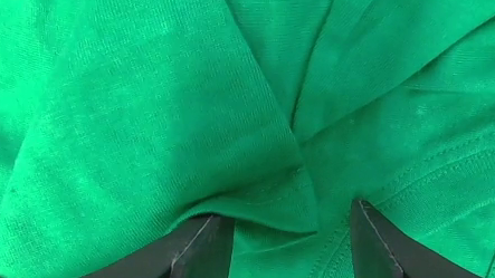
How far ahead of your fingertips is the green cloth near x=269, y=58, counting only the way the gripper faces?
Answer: approximately 0.019 metres
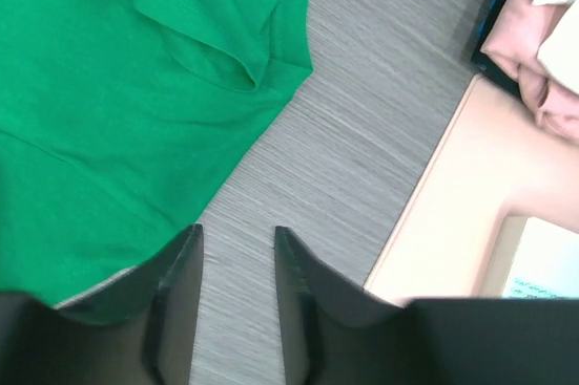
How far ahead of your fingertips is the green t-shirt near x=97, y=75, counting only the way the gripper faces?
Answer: approximately 0.142 metres
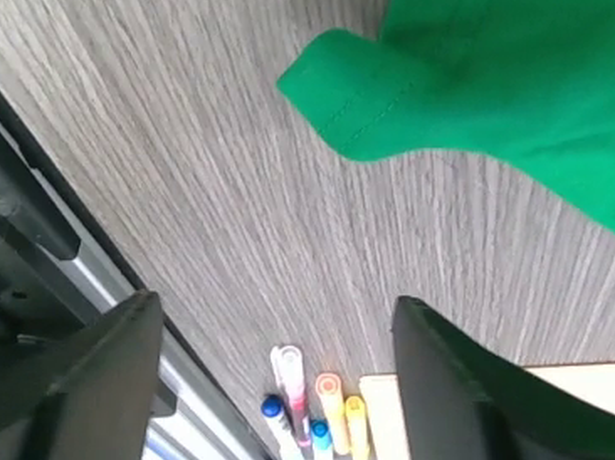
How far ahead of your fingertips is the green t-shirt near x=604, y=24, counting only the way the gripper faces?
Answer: approximately 0.044 metres
